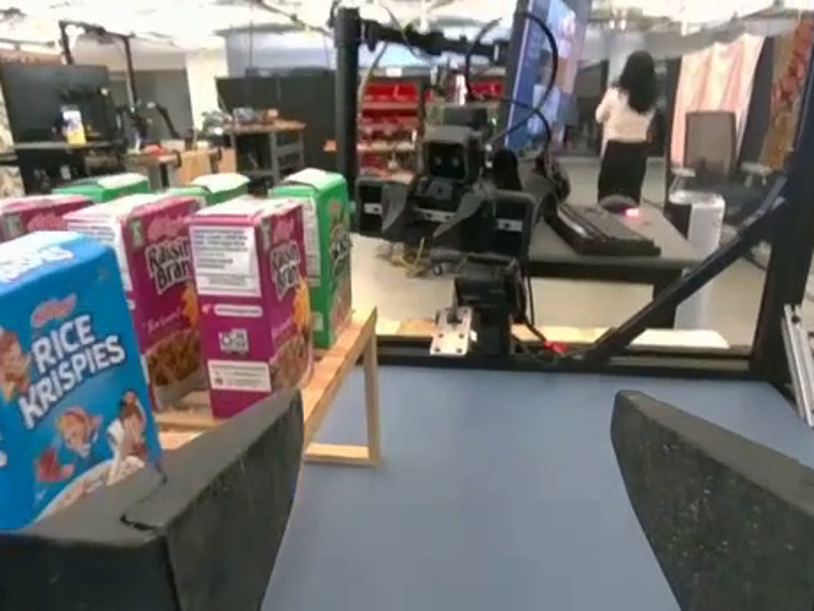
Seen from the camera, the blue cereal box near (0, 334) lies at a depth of 177 mm.
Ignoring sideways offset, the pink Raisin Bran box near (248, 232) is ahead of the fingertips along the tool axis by 196 mm.
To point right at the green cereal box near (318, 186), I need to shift 74 mm to the left and 3 mm up.
